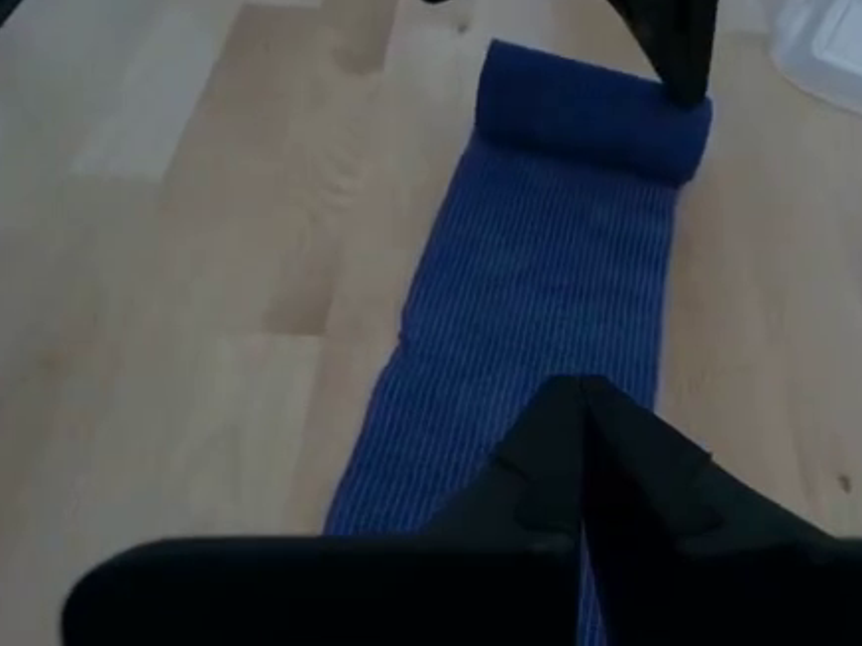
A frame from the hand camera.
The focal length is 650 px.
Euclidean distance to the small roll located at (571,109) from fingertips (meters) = 0.203
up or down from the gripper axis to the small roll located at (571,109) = up
